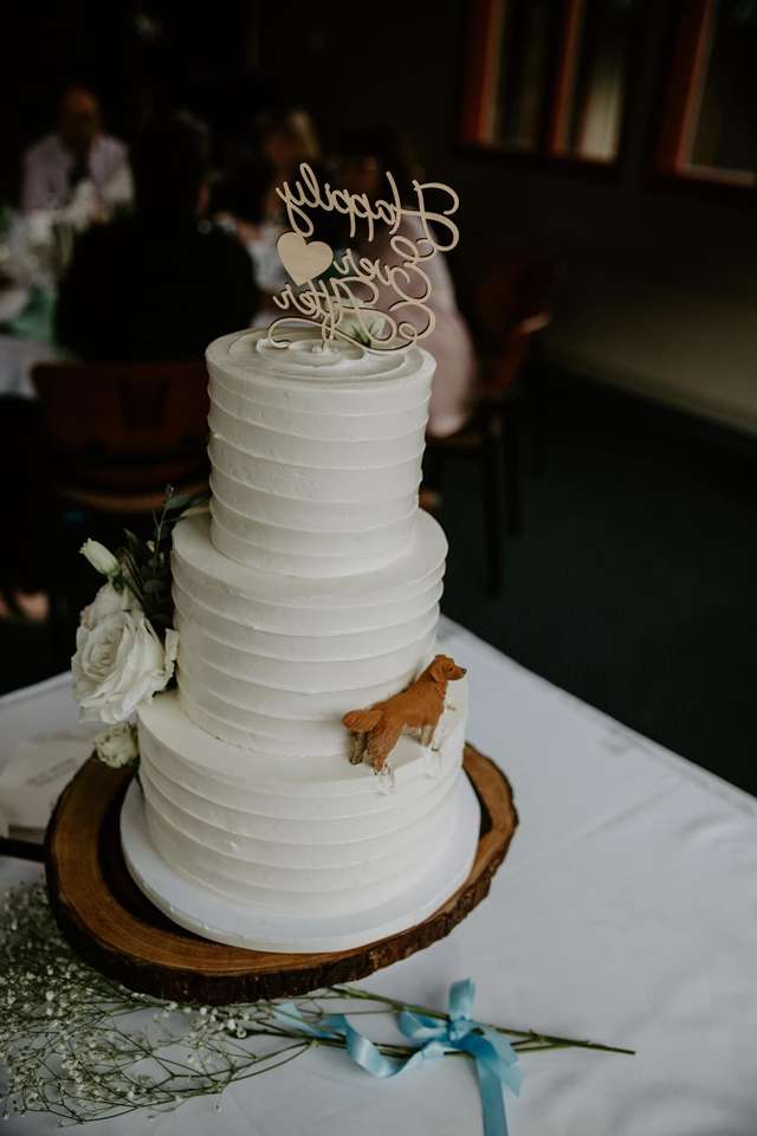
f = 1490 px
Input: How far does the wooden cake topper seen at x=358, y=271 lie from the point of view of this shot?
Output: ~102.8 cm.
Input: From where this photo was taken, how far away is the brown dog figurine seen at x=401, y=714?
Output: ~102.2 cm.
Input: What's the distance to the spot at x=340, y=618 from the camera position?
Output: ~100.7 cm.
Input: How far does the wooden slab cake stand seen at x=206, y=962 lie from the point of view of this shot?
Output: ~101.1 cm.
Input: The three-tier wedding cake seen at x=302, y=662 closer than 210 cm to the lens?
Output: Yes.
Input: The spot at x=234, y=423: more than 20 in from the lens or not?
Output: Yes.
